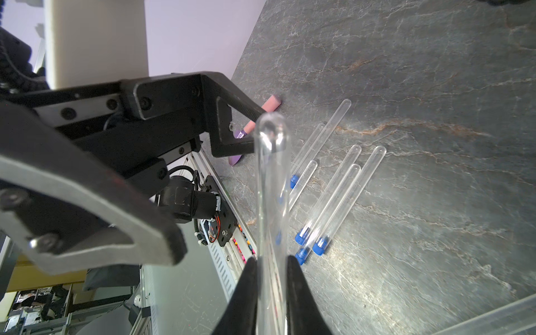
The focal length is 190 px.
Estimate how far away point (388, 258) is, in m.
0.213
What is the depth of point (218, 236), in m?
0.443
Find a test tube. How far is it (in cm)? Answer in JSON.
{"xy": [334, 222], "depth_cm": 26.2}
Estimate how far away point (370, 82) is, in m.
0.275
